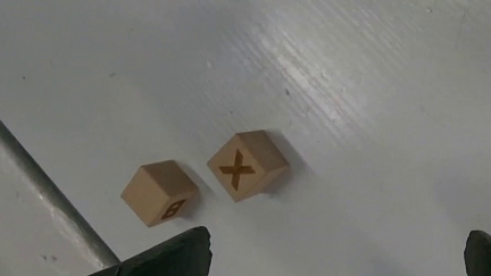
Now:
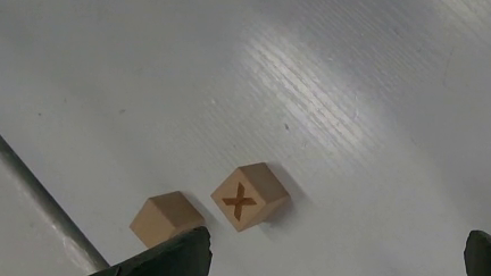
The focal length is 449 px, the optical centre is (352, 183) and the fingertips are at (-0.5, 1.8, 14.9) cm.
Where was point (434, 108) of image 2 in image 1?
[444, 74]
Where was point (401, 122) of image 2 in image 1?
[409, 88]
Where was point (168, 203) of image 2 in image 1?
[162, 172]
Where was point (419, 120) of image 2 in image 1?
[428, 87]
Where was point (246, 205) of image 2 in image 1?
[244, 174]
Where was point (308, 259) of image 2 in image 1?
[308, 231]
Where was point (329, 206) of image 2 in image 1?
[330, 175]
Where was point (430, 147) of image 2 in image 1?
[438, 116]
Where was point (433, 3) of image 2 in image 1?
out of view
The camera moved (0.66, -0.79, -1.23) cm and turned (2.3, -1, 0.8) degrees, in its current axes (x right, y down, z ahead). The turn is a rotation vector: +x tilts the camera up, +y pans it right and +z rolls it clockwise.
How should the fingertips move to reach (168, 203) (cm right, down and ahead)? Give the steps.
In image 1: (162, 172)
Lens distortion: small, but the parallax is too slight for a reliable depth
Depth ≈ 30.9 cm
Right of the camera = (x - centre x) · depth / focal length = (168 - 352) · 30.9 / 449 = -12.7 cm
Down from the camera = (y - centre y) · depth / focal length = (203 - 183) · 30.9 / 449 = 1.4 cm
Offset = (right, down, depth) - fingertips = (-12.7, 1.4, 30.9) - (-0.5, 1.8, 14.9) = (-12.2, -0.4, 16.0) cm
Between the fingers? no
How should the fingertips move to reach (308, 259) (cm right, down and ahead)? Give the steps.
In image 1: (308, 231)
Lens distortion: small
Corrected for the turn = (308, 231) rotated by (-2.3, 1, -0.8) degrees = (316, 250)
Shift in y = 250 - 259 = -9 px, too small to triangulate
Depth ≈ 29.8 cm
Right of the camera = (x - centre x) · depth / focal length = (308 - 352) · 29.8 / 449 = -2.9 cm
Down from the camera = (y - centre y) · depth / focal length = (259 - 183) · 29.8 / 449 = 5.0 cm
Offset = (right, down, depth) - fingertips = (-2.9, 5.0, 29.8) - (-0.5, 1.8, 14.9) = (-2.4, 3.2, 14.9) cm
Between the fingers? no
